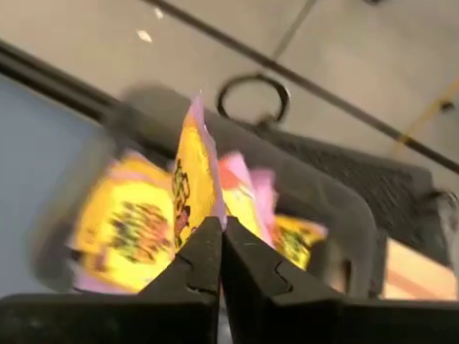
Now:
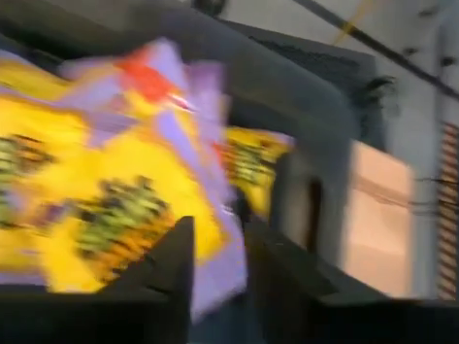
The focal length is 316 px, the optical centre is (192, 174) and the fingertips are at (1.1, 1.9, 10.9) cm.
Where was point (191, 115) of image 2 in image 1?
[252, 202]
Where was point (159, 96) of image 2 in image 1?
[233, 188]
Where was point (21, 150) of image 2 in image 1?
[149, 214]
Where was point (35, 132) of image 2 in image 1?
[158, 203]
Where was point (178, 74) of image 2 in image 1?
[245, 175]
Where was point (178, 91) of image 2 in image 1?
[244, 186]
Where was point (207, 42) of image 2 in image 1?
[263, 157]
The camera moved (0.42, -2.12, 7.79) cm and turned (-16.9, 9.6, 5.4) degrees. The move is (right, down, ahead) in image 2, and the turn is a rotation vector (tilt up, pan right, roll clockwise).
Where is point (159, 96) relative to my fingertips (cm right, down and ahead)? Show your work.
Match in image 1: (233, 188)
Lens distortion: small
Corrected for the turn = (233, 188) rotated by (16.9, -9.6, -5.4) degrees = (177, 92)
Parallax in x = 177 - 159 = 18 px
Pixels from centre = 177 - 192 = -15 px
Depth = (focal length * move right - pixels from centre * move ahead) / parallax = (316 * 0.42 - (-15) * 7.79) / 18 = (132.72 - (-116.85)) / 18 = 249.57 / 18 = 13.9 cm
Right of the camera = (x - centre x) * depth / focal length = (159 - 192) * 13.9 / 316 = -1.5 cm
Down from the camera = (y - centre y) * depth / focal length = (96 - 174) * 13.9 / 316 = -3.4 cm
From the fingertips = (right, down, depth) - fingertips = (-1.5, -3.4, 13.9) - (1.1, 1.9, 10.9) = (-2.6, -5.3, 3.0) cm
Between the fingers? no
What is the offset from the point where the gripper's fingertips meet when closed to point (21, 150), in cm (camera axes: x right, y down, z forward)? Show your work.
Match in image 1: (149, 214)
Lens distortion: small
Corrected for the turn = (149, 214) rotated by (16.9, -9.6, -5.4) degrees = (92, 126)
Parallax in x = 92 - 21 = 71 px
Pixels from centre = 92 - 192 = -100 px
Depth = (focal length * move right - pixels from centre * move ahead) / parallax = (316 * 0.42 - (-100) * 7.79) / 71 = (132.72 - (-779)) / 71 = 911.72 / 71 = 12.8 cm
Right of the camera = (x - centre x) * depth / focal length = (21 - 192) * 12.8 / 316 = -6.9 cm
Down from the camera = (y - centre y) * depth / focal length = (150 - 174) * 12.8 / 316 = -1.0 cm
From the fingertips = (right, down, depth) - fingertips = (-6.9, -1.0, 12.8) - (1.1, 1.9, 10.9) = (-8.0, -2.9, 1.9) cm
Between the fingers? no
